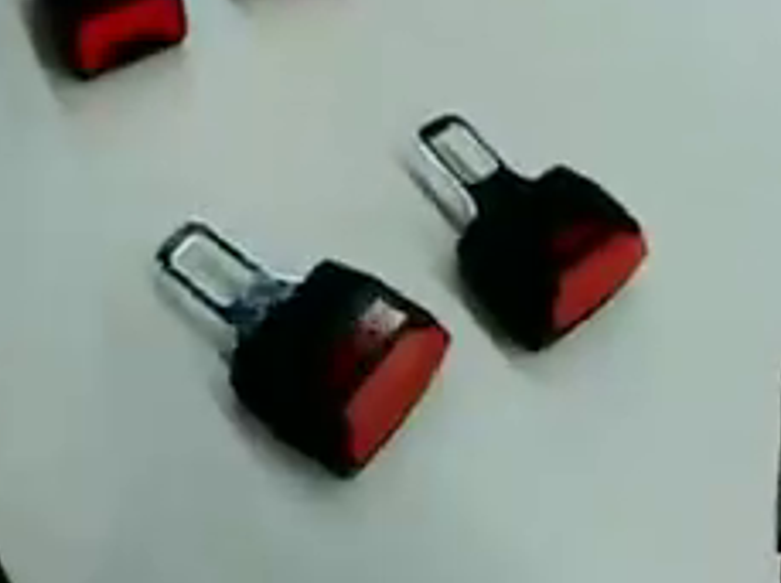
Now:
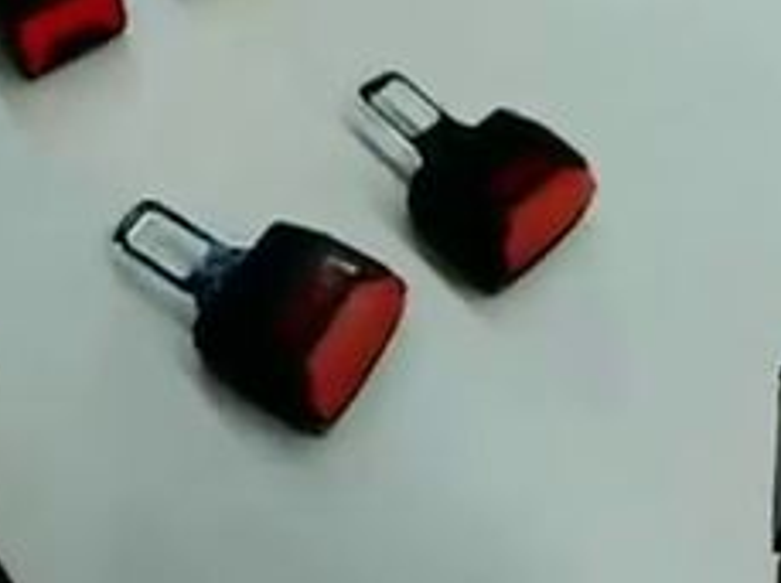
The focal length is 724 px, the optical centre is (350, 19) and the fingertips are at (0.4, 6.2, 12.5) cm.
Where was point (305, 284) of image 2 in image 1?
[350, 328]
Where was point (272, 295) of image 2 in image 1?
[317, 337]
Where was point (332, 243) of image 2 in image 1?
[379, 287]
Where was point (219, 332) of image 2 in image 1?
[258, 368]
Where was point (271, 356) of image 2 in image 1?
[310, 399]
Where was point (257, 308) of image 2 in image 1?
[301, 349]
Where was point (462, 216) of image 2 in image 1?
[512, 272]
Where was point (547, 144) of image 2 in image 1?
[603, 206]
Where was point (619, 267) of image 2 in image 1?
[662, 332]
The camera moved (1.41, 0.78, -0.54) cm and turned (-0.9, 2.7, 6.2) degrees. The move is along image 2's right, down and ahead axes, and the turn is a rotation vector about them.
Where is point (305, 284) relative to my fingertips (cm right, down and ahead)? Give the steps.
Match in image 1: (350, 328)
Lens distortion: too large to triangulate
Estimated depth ≈ 19.4 cm
Right of the camera ≈ -1.3 cm
Down from the camera ≈ 7.5 cm
From the fingertips = (right, down, depth) - fingertips = (-1.3, 7.5, 19.4) - (0.4, 6.2, 12.5) = (-1.7, 1.3, 6.9) cm
Between the fingers? no
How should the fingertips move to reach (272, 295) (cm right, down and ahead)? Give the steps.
Match in image 1: (317, 337)
Lens distortion: too large to triangulate
Estimated depth ≈ 19.2 cm
Right of the camera ≈ -2.2 cm
Down from the camera ≈ 7.8 cm
From the fingertips = (right, down, depth) - fingertips = (-2.2, 7.8, 19.2) - (0.4, 6.2, 12.5) = (-2.6, 1.6, 6.7) cm
Between the fingers? no
